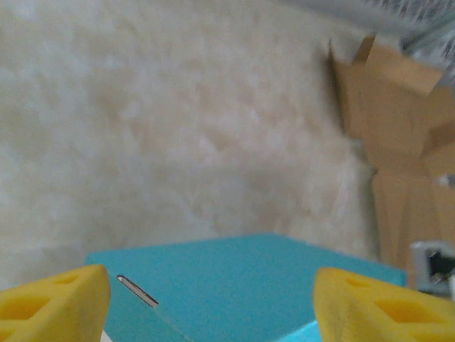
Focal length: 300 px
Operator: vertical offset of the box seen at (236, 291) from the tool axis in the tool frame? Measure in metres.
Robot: 0.062 meters down
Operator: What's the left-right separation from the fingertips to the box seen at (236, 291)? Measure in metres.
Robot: 0.015 meters right
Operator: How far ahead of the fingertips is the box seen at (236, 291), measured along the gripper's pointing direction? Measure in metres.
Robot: 0.052 meters
